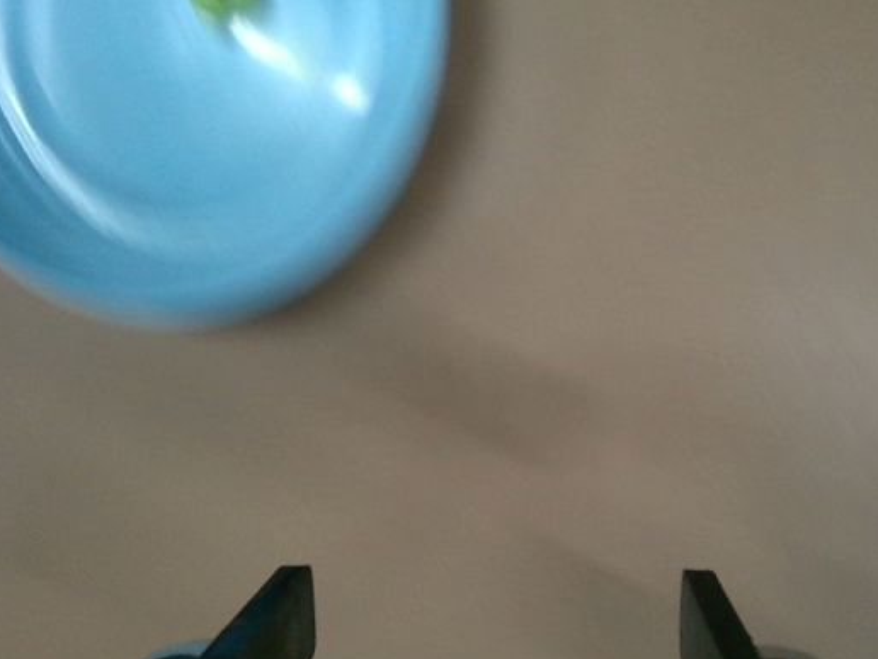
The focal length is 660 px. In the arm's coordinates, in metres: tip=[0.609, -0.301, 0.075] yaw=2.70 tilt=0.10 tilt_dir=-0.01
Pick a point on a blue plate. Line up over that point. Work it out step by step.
Blue plate: pixel (189, 166)
Going straight down, the gripper lands at: (529, 500)
Offset right in the picture ≈ -0.119 m
Offset up in the picture ≈ 0.123 m
Picture right, in the arm's axes = (cos(yaw), sin(yaw)) = (cos(2.70), sin(2.70)) = (-0.904, 0.427)
Picture up, in the arm's axes = (-sin(yaw), cos(yaw)) = (-0.427, -0.904)
Move = offset right × picture right + offset up × picture up = -0.119 × (-0.904, 0.427) + 0.123 × (-0.427, -0.904) = (0.055, -0.162) m
New position = tip + move = (0.609, -0.301) + (0.055, -0.162) = (0.664, -0.463) m
Distance to move = √(0.055² + (-0.162)²) = 0.171 m
Lined up already (within 0.02 m)? 0.171 ≥ 0.02, so no
